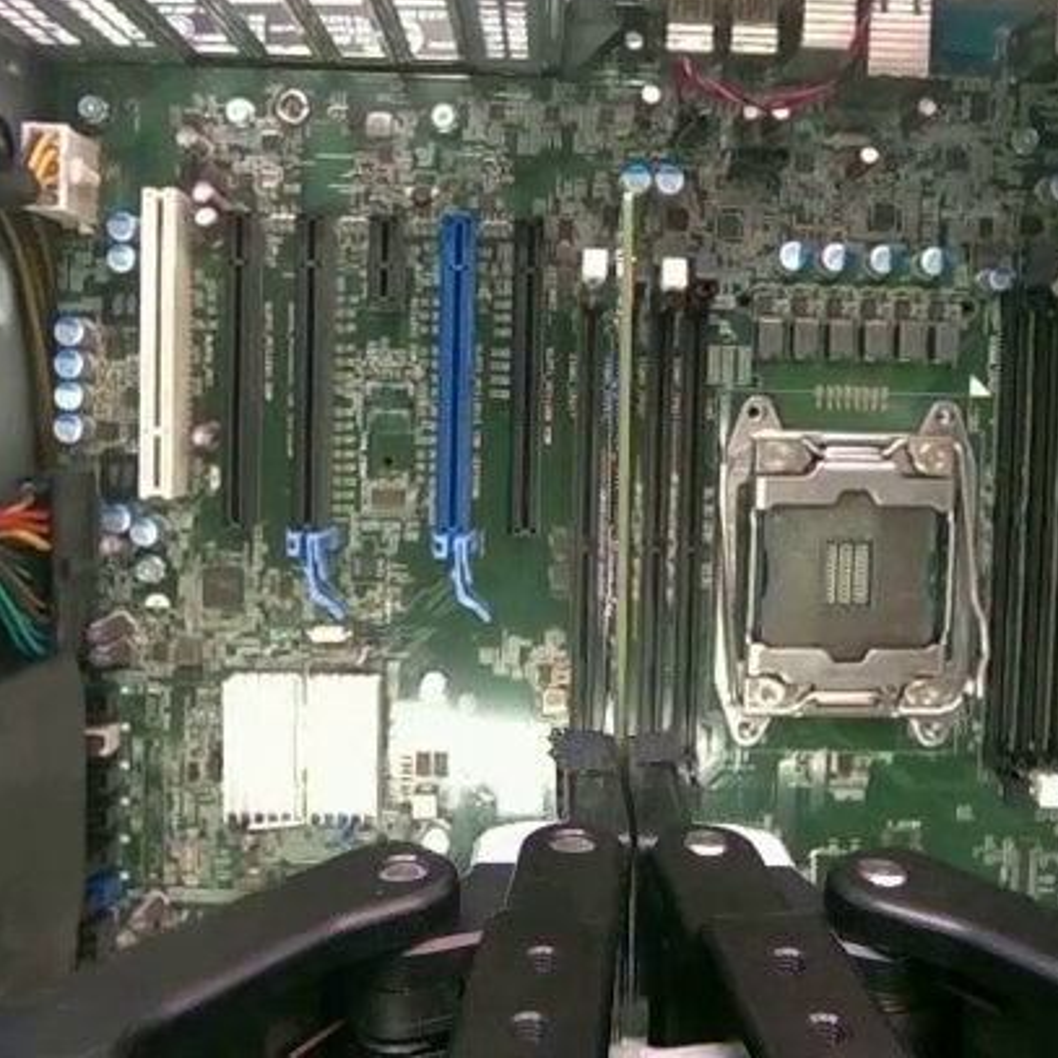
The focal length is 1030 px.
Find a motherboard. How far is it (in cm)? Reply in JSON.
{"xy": [516, 409], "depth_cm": 29.9}
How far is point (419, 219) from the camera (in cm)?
29.7
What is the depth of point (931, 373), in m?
0.304
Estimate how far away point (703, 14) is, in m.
0.282
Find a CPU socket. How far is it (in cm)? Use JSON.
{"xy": [851, 596], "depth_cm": 30.3}
